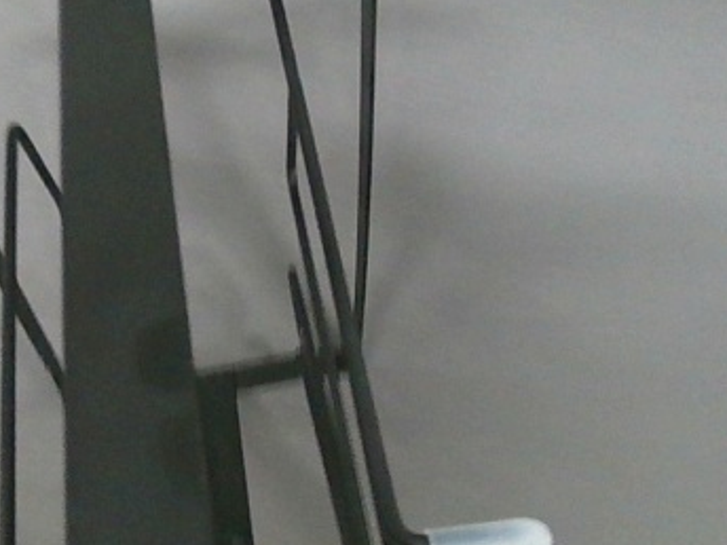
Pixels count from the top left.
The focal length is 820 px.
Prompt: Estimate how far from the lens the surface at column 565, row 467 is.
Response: Relative to the camera, the surface at column 565, row 467 sits at a depth of 16.6 inches.

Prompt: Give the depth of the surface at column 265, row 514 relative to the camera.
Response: In this image, the depth of the surface at column 265, row 514 is roughly 15.8 inches.

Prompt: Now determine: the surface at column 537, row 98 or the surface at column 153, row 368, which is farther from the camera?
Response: Depth comparison of the surface at column 537, row 98 and the surface at column 153, row 368: the farther is the surface at column 537, row 98.

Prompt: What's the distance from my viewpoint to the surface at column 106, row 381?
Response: The range from the camera to the surface at column 106, row 381 is 5.2 inches.

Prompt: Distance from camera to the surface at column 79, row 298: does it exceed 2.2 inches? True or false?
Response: true

